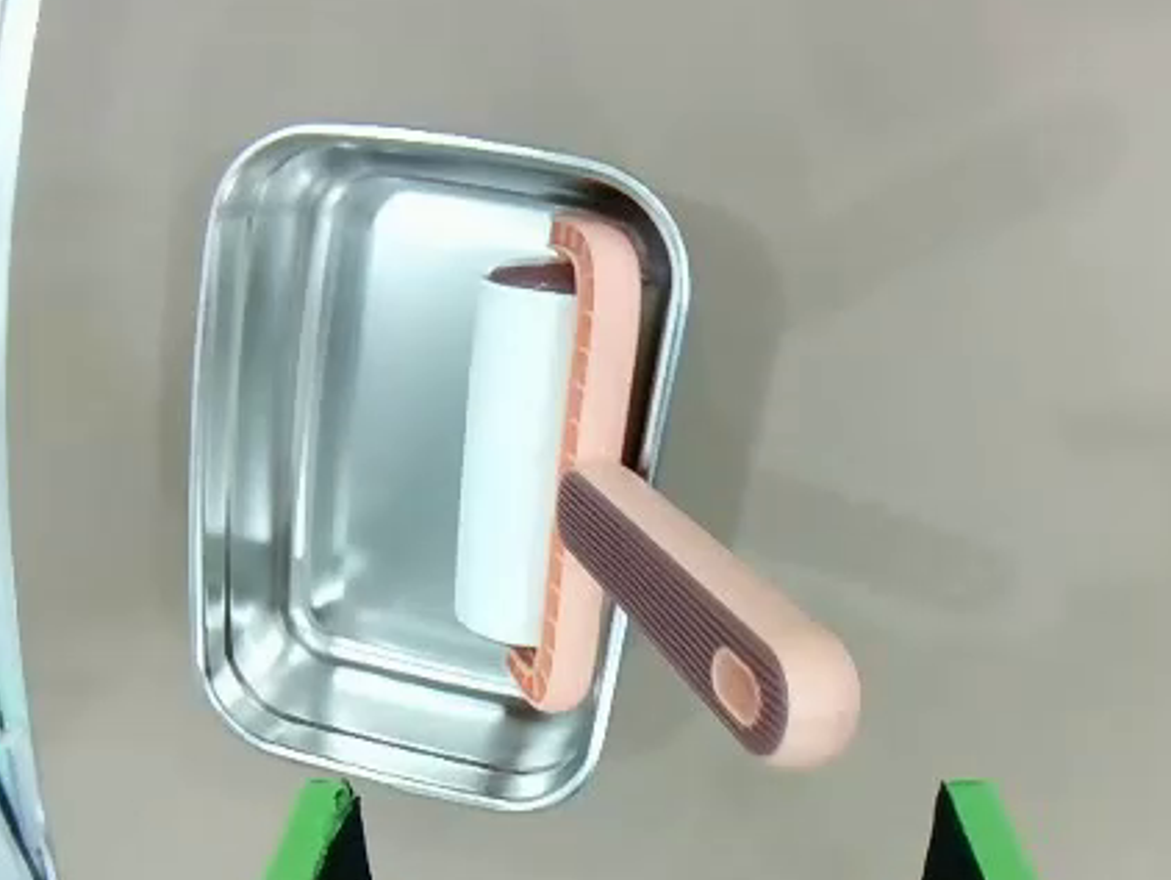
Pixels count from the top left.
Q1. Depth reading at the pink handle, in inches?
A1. 7.6

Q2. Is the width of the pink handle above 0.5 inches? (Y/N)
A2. Y

